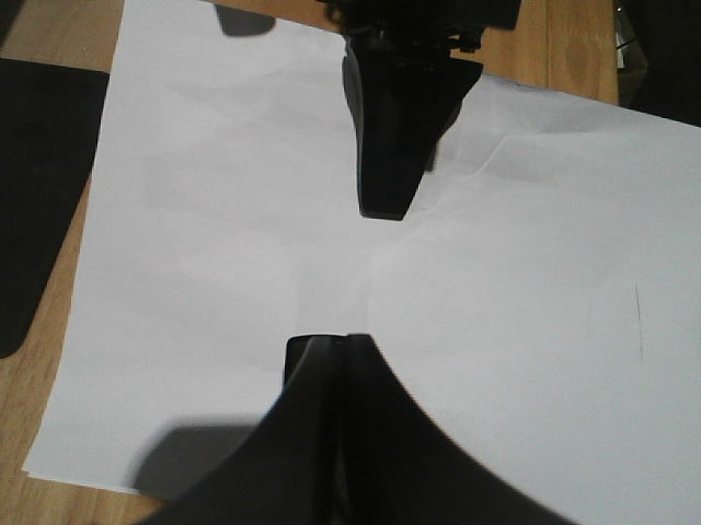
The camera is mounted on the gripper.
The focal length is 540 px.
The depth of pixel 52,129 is 26.4cm.
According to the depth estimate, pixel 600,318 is 26.7cm from the camera.
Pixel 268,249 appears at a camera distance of 26.7cm.
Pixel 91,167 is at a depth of 26.0cm.
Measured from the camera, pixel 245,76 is 29.6cm away.
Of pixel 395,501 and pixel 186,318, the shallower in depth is pixel 395,501.
